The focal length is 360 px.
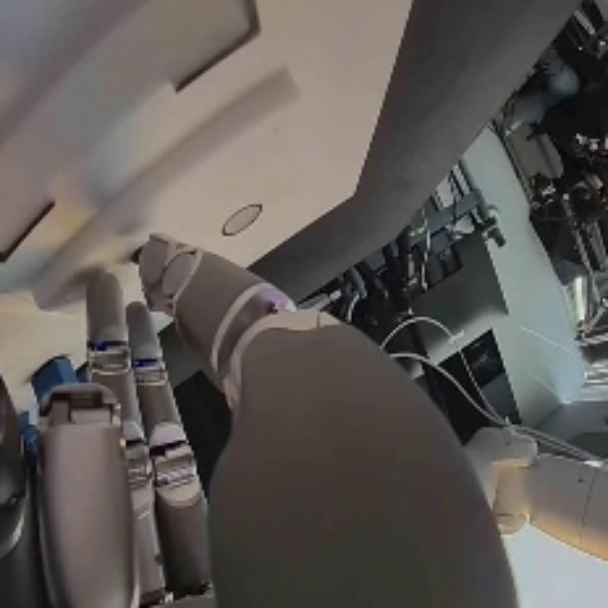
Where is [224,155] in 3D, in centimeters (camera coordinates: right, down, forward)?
(-2.5, -4.1, 11.5)

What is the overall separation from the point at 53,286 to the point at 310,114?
11.2cm

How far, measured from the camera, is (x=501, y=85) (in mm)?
243

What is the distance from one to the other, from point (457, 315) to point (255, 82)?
1610mm

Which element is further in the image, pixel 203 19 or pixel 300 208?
pixel 300 208

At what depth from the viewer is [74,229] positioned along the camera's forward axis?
99 mm

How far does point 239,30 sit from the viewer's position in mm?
58

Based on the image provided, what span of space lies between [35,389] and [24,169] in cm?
13.4

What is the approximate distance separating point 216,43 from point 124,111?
0.02 metres

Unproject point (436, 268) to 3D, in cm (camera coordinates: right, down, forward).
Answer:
(57.9, -13.5, 151.9)

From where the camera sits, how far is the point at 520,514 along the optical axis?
415 mm

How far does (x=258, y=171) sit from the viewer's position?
0.469 ft

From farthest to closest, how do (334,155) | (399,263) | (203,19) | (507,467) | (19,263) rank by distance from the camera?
1. (399,263)
2. (507,467)
3. (334,155)
4. (19,263)
5. (203,19)

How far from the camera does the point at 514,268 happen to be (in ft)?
8.76

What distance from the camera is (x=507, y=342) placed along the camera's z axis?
2.66 meters

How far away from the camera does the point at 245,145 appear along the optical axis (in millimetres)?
118

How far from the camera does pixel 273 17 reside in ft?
0.28

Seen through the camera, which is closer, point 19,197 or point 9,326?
point 19,197

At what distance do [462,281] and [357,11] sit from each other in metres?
1.59

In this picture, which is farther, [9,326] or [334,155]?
[334,155]

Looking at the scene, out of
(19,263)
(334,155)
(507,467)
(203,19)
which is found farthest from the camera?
(507,467)

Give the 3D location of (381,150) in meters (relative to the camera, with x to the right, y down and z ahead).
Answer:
(0.054, -0.084, 0.235)

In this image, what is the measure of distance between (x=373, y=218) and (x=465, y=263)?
128.3 centimetres
